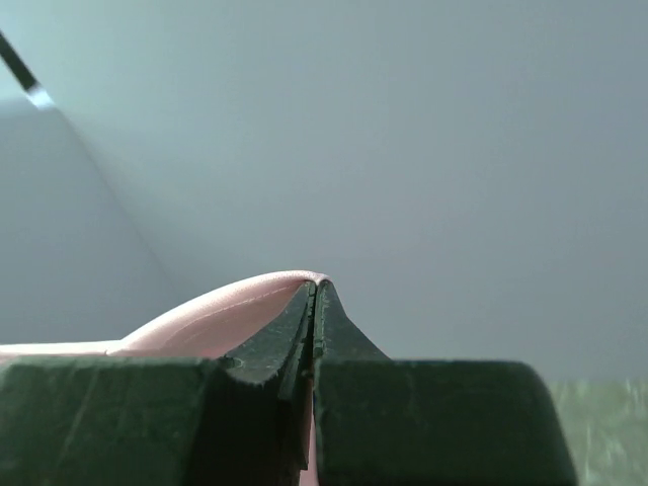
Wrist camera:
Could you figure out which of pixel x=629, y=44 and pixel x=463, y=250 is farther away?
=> pixel x=463, y=250
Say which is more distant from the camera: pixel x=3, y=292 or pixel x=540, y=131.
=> pixel x=3, y=292
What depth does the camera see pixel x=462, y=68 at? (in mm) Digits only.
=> 561
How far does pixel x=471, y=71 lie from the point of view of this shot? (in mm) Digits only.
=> 559
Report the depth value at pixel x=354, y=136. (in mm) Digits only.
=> 671
